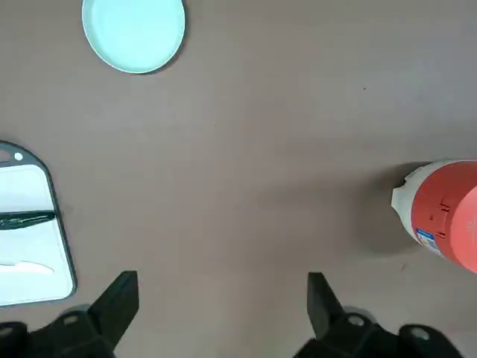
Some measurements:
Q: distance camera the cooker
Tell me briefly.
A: Around 44.1 cm.
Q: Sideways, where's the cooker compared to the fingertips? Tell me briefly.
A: Looks like 31.6 cm to the right.
